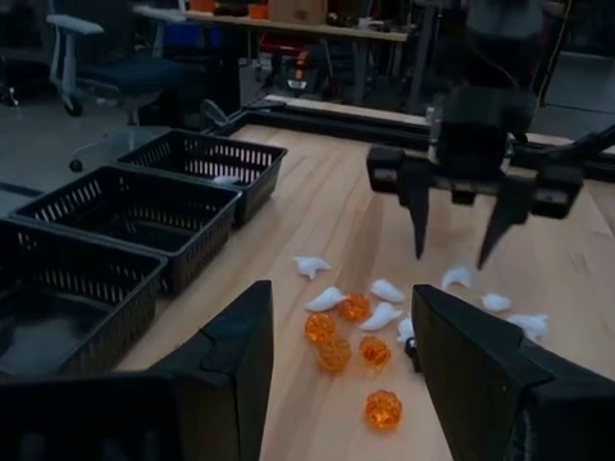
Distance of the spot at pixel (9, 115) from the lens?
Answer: 123 inches
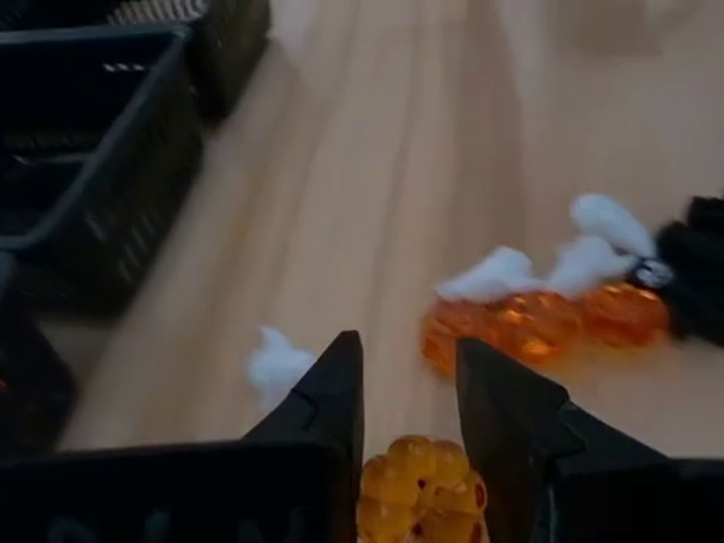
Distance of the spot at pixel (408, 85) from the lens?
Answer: 9 inches
